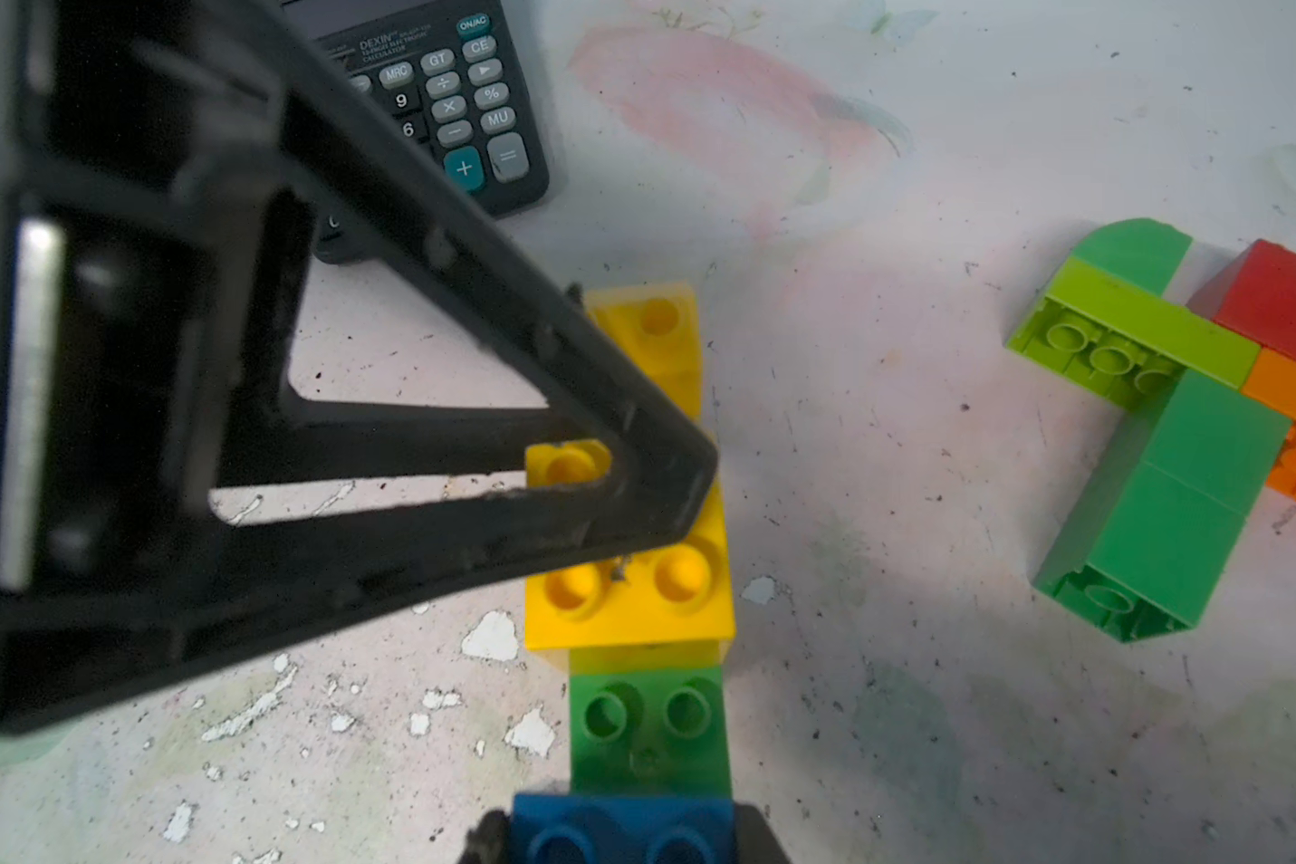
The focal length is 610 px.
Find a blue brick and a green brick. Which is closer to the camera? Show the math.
Blue brick: pixel (612, 863), depth ≈ 8.1 cm
Green brick: pixel (648, 720), depth ≈ 10.6 cm
Comparison: 8.1 < 10.6
Closer: blue brick
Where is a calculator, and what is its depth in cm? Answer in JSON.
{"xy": [395, 6], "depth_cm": 31.8}
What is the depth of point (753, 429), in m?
0.249
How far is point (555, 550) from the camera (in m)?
0.081
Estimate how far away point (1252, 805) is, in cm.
18.6
